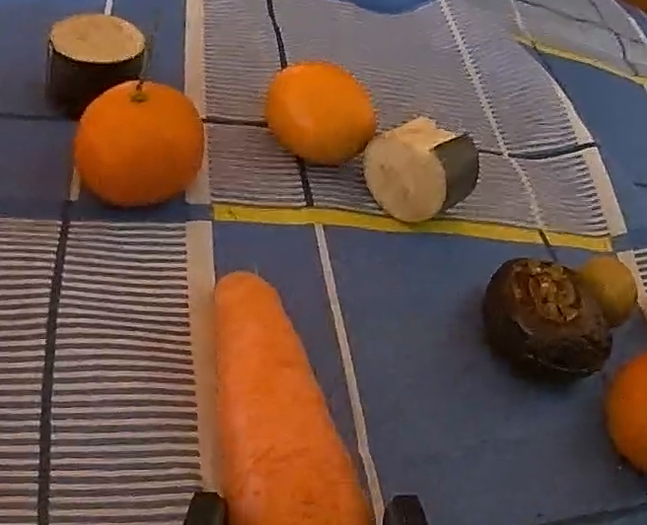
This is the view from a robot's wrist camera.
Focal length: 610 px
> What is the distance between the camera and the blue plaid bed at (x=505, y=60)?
27.8 cm.
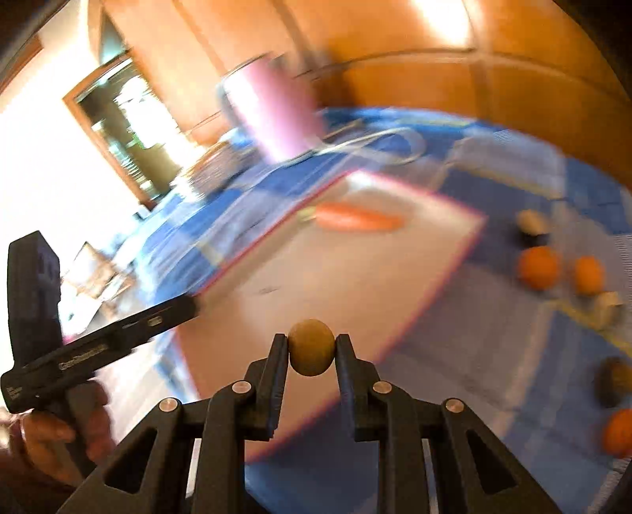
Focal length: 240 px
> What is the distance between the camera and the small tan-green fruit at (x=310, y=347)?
10.8 cm.
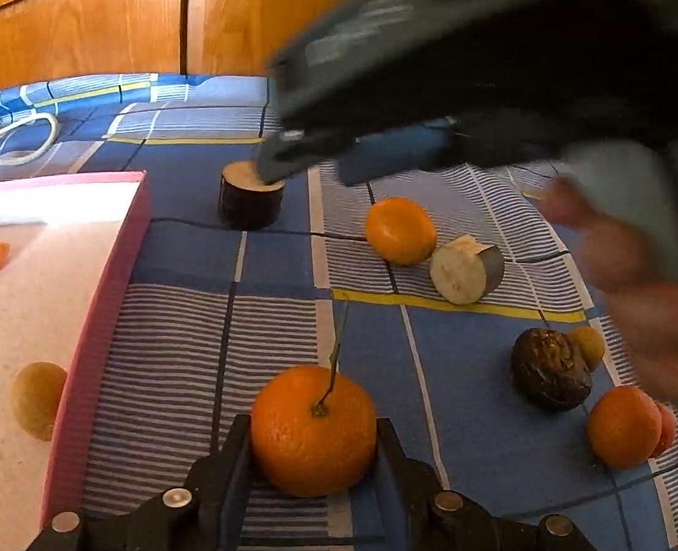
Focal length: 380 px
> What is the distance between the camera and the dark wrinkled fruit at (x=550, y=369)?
13.9 cm.
